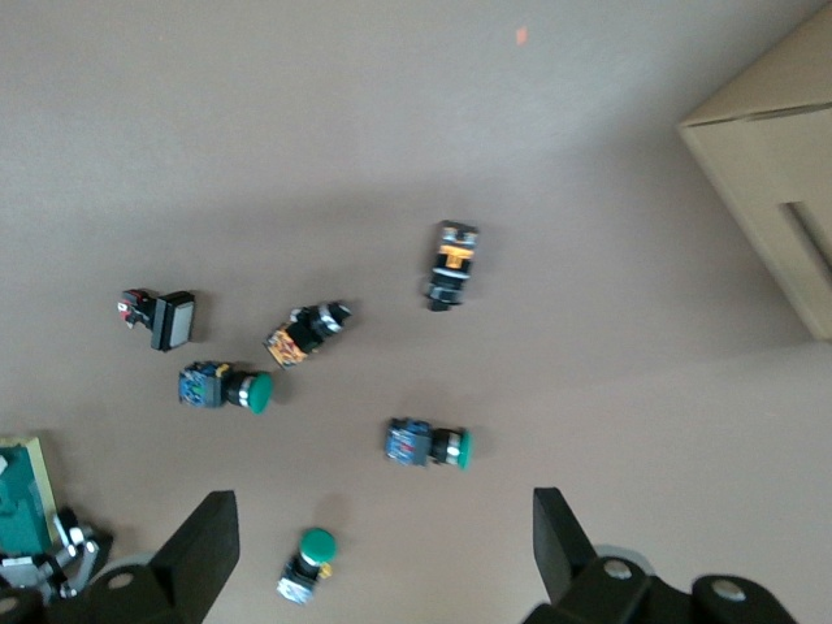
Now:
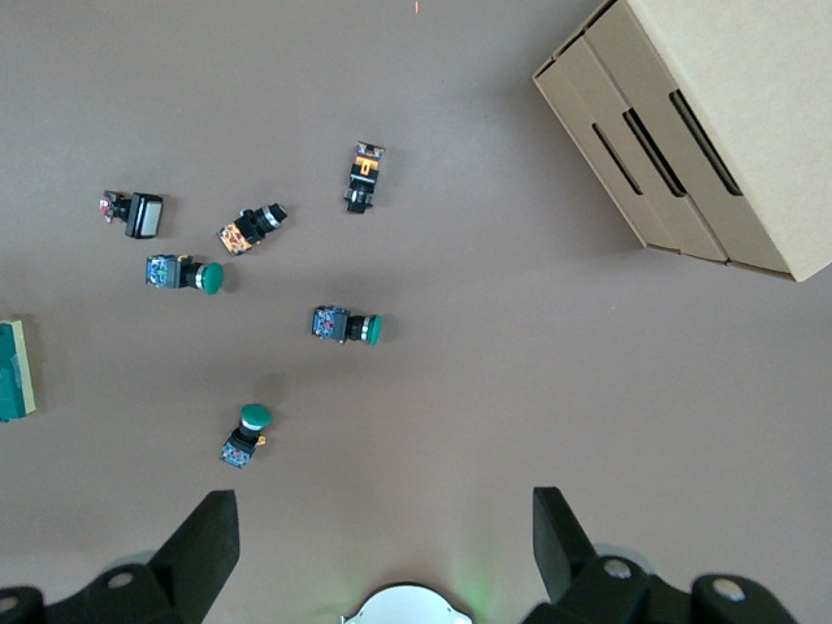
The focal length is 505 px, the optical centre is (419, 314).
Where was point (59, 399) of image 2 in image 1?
[87, 524]
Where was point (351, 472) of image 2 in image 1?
[432, 602]
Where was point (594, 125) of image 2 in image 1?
[793, 204]
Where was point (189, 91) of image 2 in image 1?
[220, 162]
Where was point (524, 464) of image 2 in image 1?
hidden
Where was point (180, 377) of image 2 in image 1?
hidden
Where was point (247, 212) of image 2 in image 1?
[300, 315]
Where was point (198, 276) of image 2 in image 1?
[242, 392]
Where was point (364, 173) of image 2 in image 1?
[452, 266]
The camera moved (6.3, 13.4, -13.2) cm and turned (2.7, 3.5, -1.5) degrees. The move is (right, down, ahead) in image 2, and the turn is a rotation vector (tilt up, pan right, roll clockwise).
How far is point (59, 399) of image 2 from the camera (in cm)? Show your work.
Match in image 1: (87, 524)
Lens distortion: small
With the camera's turn undone = (87, 524) rotated by (-2.7, -3.5, 1.5) degrees = (27, 553)
Disparity in y = 553 - 399 = 154 px
Pixels from centre = 553 - 314 = 239 px
Depth = (focal length * move down - pixels from centre * move ahead) / disparity = (505 * 13.4 - 239 * (-13.2)) / 154 = (6767 - (-3154.8)) / 154 = 9921.8 / 154 = 64.4 cm
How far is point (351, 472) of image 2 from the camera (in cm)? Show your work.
Match in image 1: (432, 602)
Lens distortion: small
With the camera's turn undone = (432, 602) rotated by (-2.7, -3.5, 1.5) degrees = (393, 635)
Disparity in y = 635 - 472 = 163 px
Pixels from centre = 635 - 314 = 321 px
Depth = (focal length * move down - pixels from centre * move ahead) / disparity = (505 * 13.4 - 321 * (-13.2)) / 163 = (6767 - (-4237.2)) / 163 = 11004.2 / 163 = 67.5 cm
